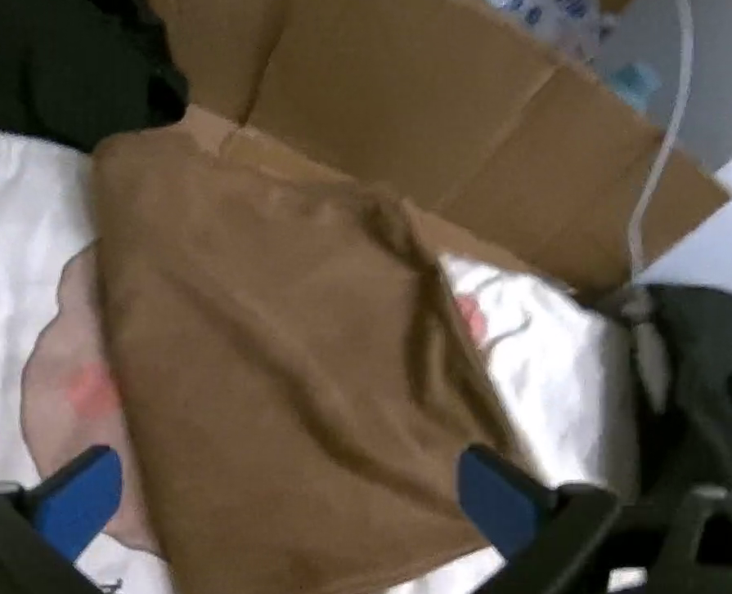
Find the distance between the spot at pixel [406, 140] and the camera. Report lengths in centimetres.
55.1

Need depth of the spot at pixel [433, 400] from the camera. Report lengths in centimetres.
43.8

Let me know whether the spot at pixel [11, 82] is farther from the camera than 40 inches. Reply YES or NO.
NO

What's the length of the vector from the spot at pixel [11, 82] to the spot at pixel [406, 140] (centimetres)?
35.1

